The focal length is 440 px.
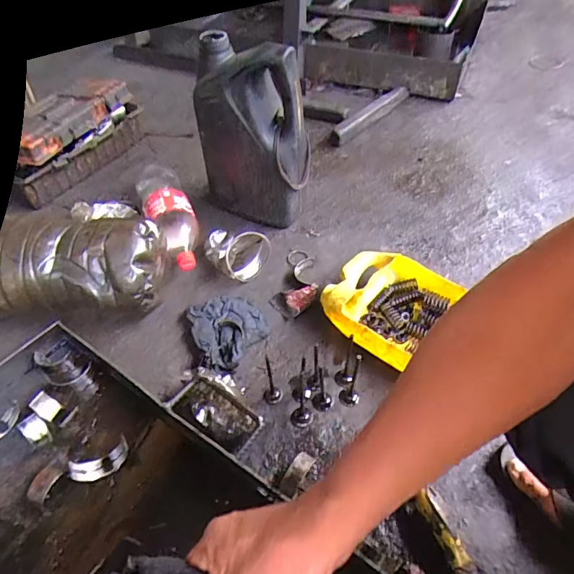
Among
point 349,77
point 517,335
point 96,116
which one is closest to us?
point 517,335

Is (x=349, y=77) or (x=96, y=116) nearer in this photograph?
(x=96, y=116)

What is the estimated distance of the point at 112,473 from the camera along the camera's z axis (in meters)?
0.58

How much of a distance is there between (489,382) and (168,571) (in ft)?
0.80

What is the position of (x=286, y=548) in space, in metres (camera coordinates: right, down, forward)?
(0.000, 0.155, 0.259)

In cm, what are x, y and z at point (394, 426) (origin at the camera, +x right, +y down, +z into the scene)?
(6.5, 8.4, 26.3)

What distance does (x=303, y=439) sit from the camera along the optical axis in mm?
616

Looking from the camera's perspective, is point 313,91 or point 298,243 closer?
point 298,243

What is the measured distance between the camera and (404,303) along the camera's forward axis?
2.482 ft

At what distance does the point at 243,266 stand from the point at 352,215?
0.893 feet

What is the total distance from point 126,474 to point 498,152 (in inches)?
42.71

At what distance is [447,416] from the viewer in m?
0.26

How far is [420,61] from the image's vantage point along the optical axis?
3.630 feet

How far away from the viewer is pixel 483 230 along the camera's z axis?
898mm

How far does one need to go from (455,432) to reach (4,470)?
60.2 centimetres

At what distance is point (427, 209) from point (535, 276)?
739 millimetres

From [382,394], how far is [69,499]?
44.7cm

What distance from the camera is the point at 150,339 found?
2.428 feet

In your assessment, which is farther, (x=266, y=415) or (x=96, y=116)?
(x=96, y=116)

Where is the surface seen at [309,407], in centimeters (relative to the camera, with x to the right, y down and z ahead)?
(3.4, 17.8, 64.7)

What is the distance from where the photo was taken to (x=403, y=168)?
103.1 centimetres

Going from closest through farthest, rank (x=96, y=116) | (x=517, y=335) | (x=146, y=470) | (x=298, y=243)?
1. (x=517, y=335)
2. (x=146, y=470)
3. (x=298, y=243)
4. (x=96, y=116)

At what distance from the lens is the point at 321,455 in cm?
59.8
